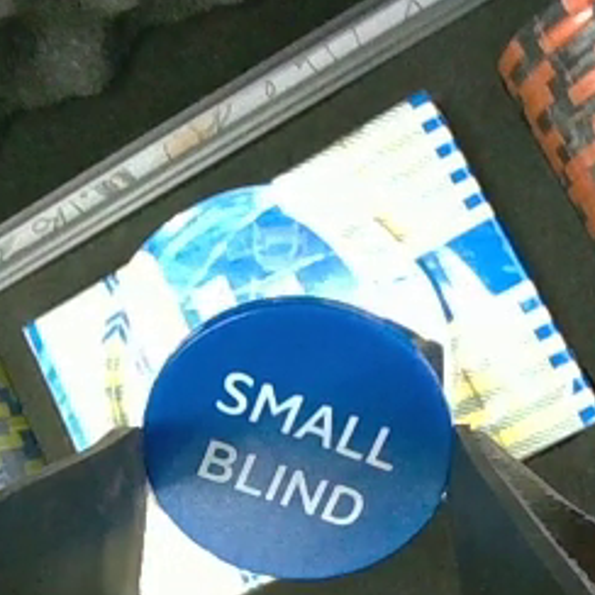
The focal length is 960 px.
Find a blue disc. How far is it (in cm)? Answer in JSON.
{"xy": [296, 425], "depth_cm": 13.3}
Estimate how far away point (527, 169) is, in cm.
17.1
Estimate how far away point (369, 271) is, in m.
0.166
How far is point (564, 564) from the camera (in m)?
0.091
